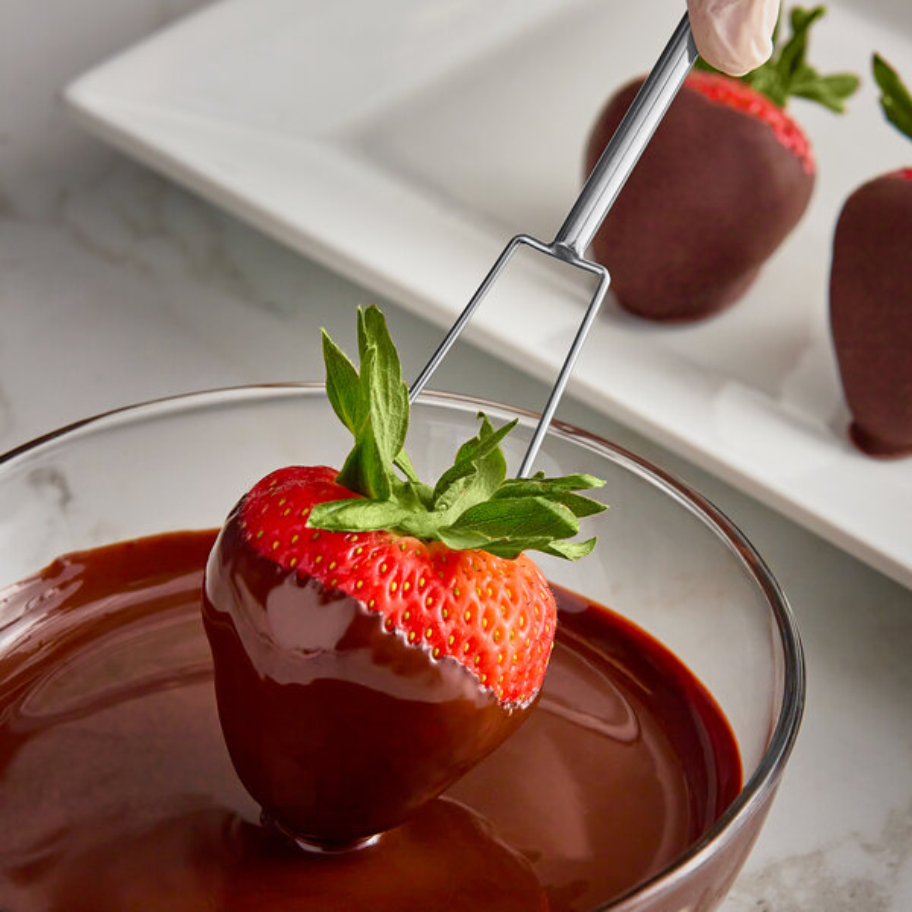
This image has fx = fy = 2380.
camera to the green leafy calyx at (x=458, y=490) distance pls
Maybe 29.7 centimeters.
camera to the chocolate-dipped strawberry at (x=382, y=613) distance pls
Maybe 28.8 centimeters.
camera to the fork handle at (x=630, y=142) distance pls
Maybe 31.2 centimeters.
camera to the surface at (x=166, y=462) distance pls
Maybe 36.3 centimeters.
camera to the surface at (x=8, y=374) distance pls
Maybe 46.5 centimeters.
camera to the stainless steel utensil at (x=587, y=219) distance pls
Maybe 30.8 centimeters.
